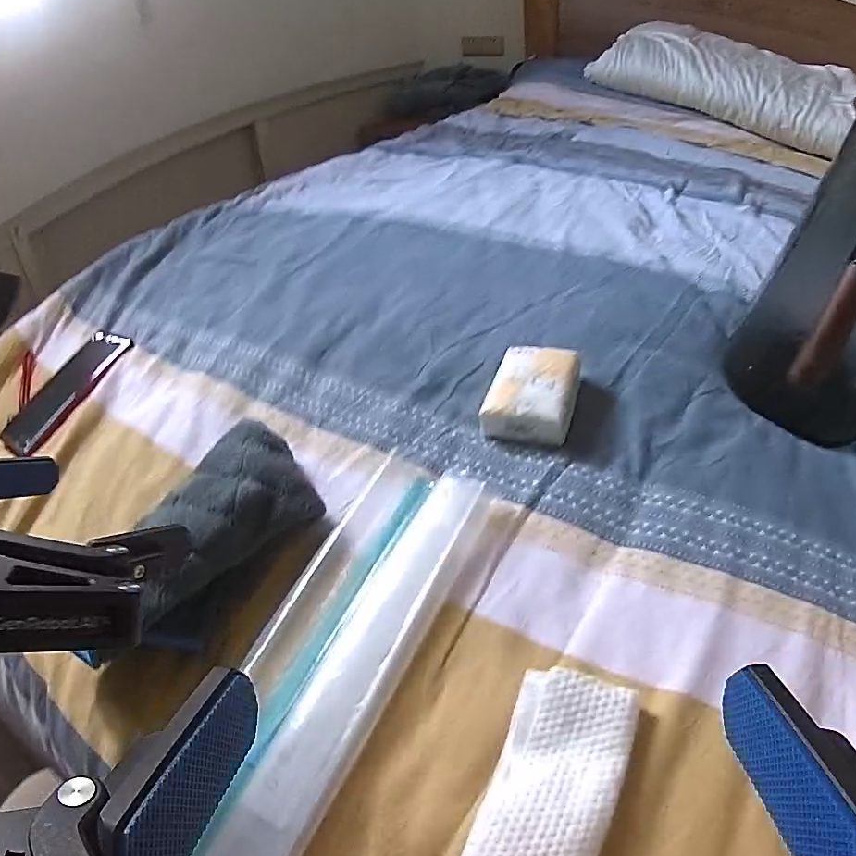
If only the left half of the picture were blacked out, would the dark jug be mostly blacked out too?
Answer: No.
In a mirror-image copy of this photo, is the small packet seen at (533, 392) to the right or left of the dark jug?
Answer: Right.
